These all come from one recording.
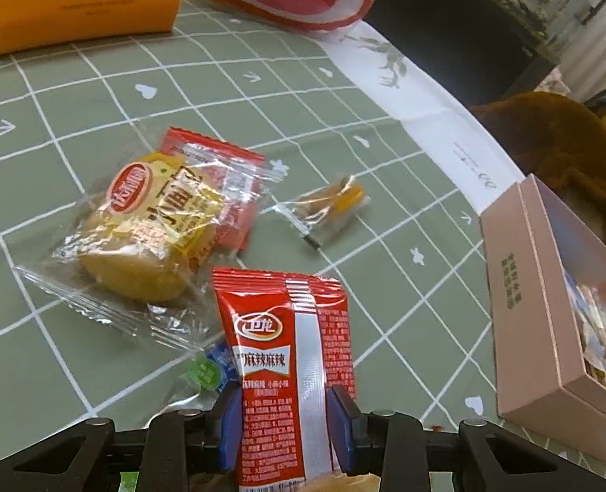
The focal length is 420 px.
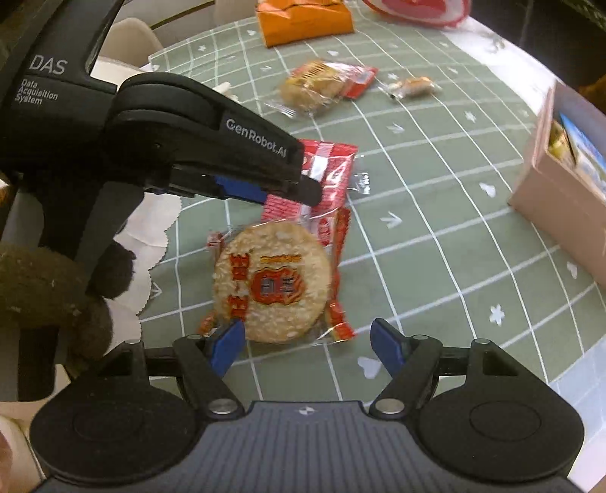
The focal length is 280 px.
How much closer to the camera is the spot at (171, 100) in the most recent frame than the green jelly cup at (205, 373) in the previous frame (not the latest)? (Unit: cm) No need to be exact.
9 centimetres
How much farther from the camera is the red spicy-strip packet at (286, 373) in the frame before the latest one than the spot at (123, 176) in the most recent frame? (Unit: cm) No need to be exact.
5 centimetres
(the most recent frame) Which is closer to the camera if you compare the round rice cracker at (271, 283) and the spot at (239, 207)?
the round rice cracker at (271, 283)
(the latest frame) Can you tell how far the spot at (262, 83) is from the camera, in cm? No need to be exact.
32 centimetres
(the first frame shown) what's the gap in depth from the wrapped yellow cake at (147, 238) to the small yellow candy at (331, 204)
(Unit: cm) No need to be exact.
9 centimetres
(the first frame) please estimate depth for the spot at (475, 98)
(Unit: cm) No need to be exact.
184 centimetres
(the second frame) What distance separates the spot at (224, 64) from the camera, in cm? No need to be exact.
36 centimetres
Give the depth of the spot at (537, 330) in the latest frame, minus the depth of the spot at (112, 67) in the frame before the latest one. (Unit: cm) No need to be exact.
-10 centimetres
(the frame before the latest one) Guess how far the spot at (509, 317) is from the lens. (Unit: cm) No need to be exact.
27 centimetres
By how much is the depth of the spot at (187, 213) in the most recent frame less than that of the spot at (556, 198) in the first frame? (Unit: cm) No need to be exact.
8 centimetres
